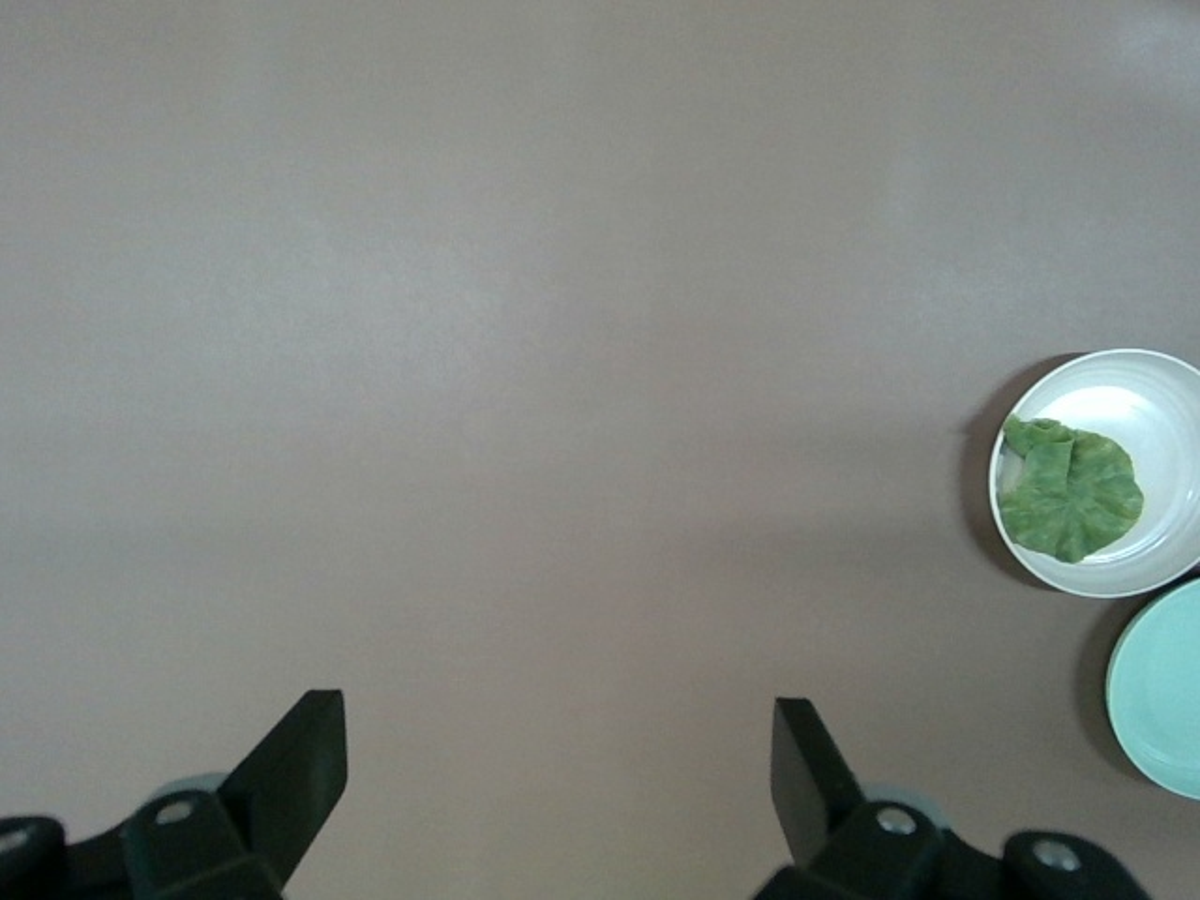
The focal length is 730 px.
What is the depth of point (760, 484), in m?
0.60
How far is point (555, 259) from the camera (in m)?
0.58
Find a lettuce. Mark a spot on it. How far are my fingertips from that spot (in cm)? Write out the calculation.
Where the fingertips would meet: pixel (560, 732), depth ≈ 16.4 cm
Lettuce: pixel (1069, 490), depth ≈ 58.0 cm
Ahead = object depth − fingertip depth = 58.0 − 16.4 = 41.6 cm
Right of the fingertips ≈ 38.4 cm
Down from the fingertips ≈ -3.6 cm
Total distance = √(ahead² + right² + down²) = √(41.6² + 38.4² + (-3.6)²) = 56.7 cm
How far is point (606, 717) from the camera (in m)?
0.63
